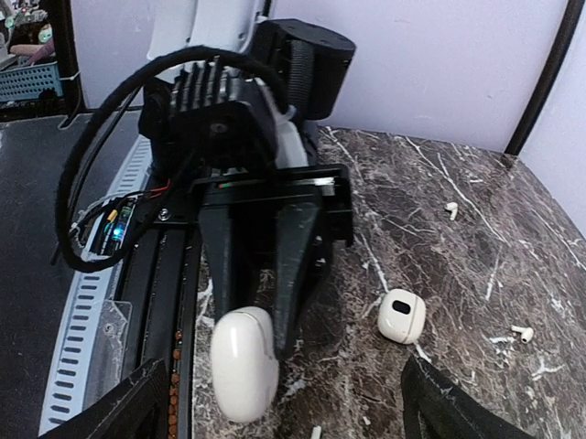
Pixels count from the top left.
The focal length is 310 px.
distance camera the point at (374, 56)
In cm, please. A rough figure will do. 51 centimetres
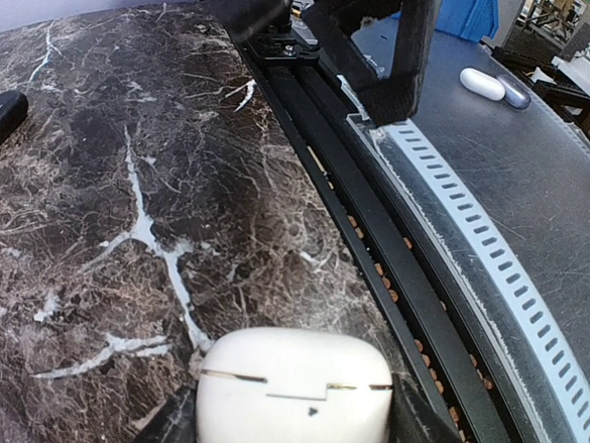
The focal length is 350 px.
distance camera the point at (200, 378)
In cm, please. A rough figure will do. 8 centimetres
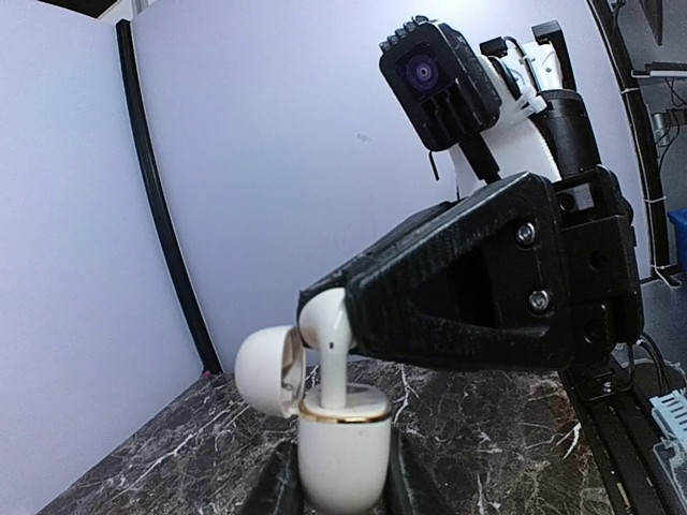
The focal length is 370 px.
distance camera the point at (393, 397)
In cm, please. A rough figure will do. 50 centimetres
